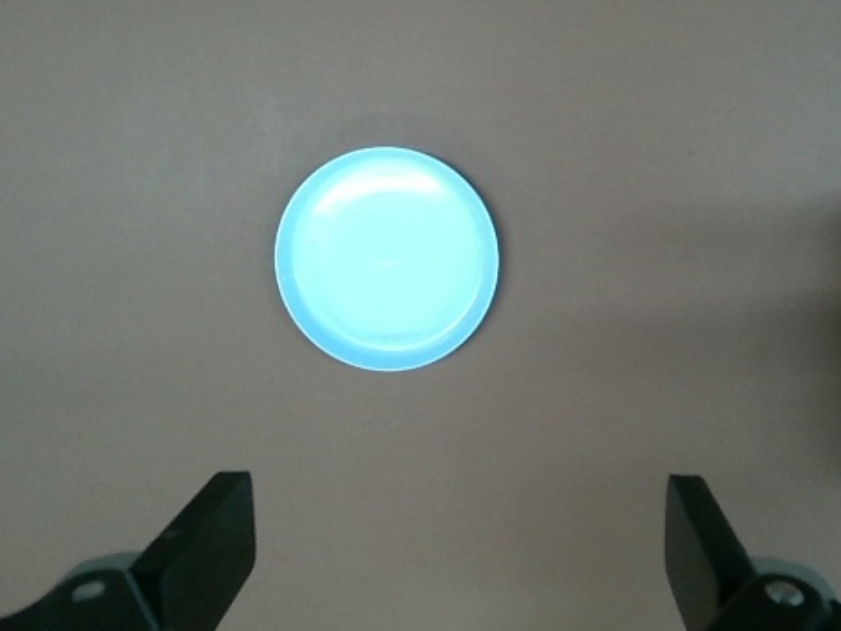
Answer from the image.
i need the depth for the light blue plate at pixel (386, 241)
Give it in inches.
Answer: 23.2 inches.
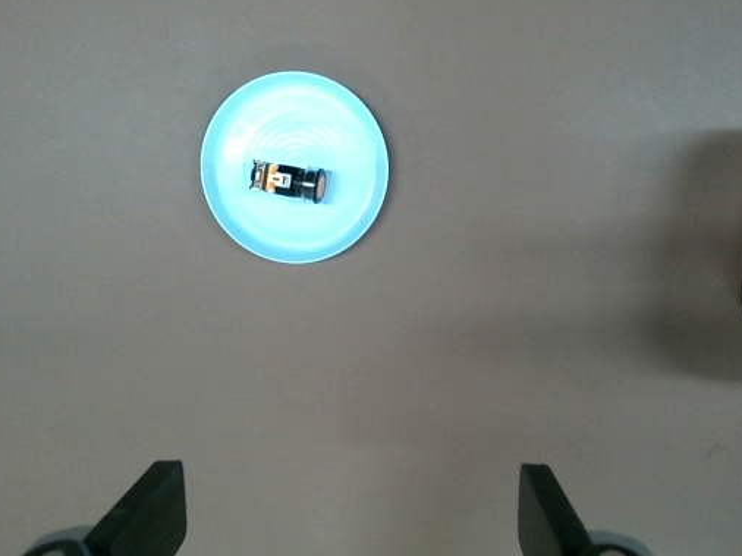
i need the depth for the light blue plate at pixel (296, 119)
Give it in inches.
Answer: 22.1 inches.
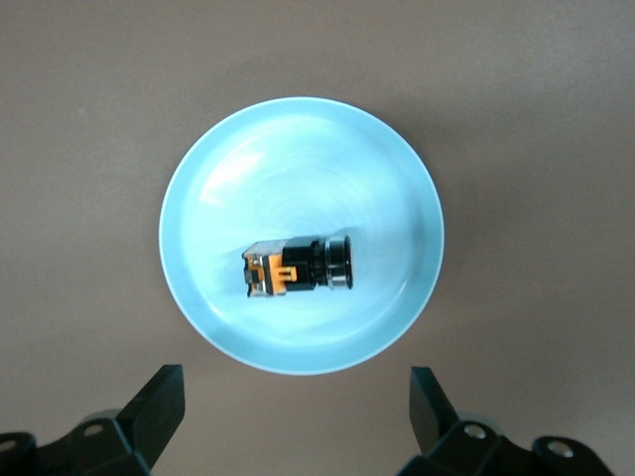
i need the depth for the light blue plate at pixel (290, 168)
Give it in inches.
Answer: 10.0 inches.
